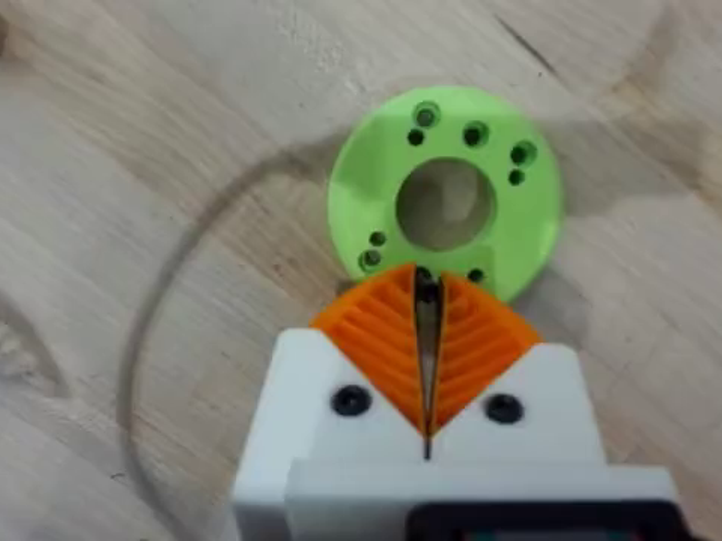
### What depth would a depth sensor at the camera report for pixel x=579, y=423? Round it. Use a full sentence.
The depth of pixel x=579, y=423 is 13 centimeters.

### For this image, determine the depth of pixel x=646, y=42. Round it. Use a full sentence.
The estimated depth of pixel x=646, y=42 from the camera is 20 centimeters.

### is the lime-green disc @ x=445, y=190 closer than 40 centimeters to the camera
Yes.

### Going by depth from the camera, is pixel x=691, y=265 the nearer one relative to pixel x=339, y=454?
No.

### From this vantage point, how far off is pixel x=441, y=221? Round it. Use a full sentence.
The distance from the camera to pixel x=441, y=221 comes out to 22 centimeters.

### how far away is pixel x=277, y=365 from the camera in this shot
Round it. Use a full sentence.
The depth at pixel x=277, y=365 is 16 centimeters.

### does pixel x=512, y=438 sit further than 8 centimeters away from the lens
Yes.

